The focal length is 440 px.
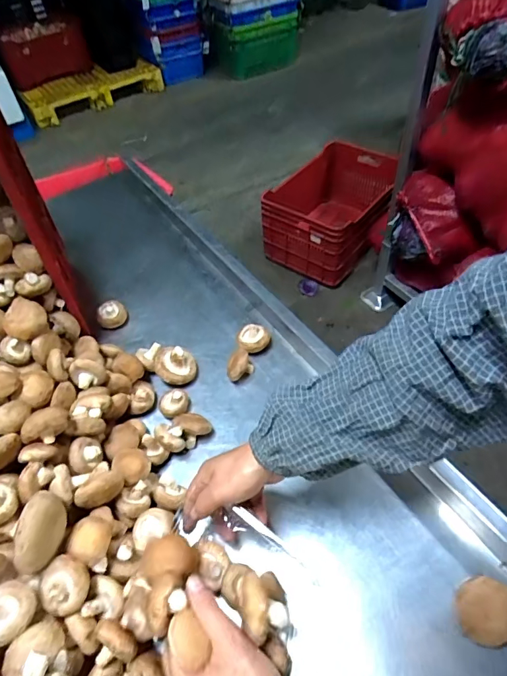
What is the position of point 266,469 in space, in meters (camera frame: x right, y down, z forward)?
(0.013, 0.129, 0.432)

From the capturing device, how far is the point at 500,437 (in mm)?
391

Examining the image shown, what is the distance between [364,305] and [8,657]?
168.3 cm

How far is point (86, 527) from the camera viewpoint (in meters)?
0.461

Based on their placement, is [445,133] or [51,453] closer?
[51,453]

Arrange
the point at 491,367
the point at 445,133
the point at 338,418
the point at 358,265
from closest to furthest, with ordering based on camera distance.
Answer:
the point at 491,367 → the point at 338,418 → the point at 445,133 → the point at 358,265

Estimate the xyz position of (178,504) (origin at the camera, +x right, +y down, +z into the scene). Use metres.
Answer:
(-0.092, 0.206, 0.540)

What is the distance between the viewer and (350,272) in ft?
6.084

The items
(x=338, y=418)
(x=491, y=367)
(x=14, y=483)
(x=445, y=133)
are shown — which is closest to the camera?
(x=491, y=367)

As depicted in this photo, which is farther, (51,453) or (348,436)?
(51,453)

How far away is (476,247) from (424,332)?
1.146 m

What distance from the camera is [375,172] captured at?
2.040m

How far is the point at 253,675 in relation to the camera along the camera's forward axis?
35.3 cm

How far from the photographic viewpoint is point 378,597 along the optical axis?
489 mm

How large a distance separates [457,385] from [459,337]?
4.3 cm

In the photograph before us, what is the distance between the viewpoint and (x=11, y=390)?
1.742 ft

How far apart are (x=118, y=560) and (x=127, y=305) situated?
45.3 cm

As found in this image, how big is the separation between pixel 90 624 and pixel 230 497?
6.97 inches

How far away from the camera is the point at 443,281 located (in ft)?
5.082

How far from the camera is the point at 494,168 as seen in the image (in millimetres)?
1117

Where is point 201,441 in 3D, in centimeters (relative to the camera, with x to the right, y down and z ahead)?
(-7.3, 14.6, 61.9)

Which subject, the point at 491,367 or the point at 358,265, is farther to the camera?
the point at 358,265

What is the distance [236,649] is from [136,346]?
1.611 feet
